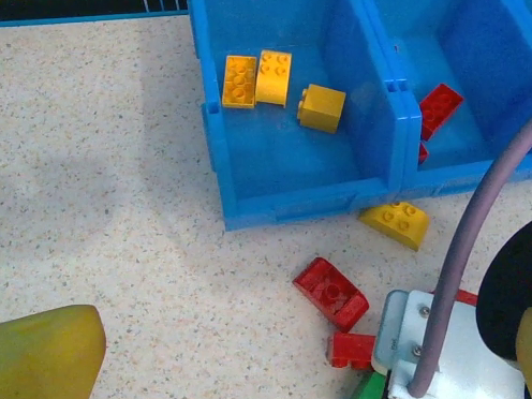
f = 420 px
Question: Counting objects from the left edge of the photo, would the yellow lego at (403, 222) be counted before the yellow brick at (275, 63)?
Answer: no

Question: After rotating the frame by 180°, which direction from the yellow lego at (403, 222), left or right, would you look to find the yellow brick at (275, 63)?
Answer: right

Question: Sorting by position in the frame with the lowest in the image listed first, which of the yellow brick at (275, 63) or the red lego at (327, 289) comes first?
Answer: the red lego

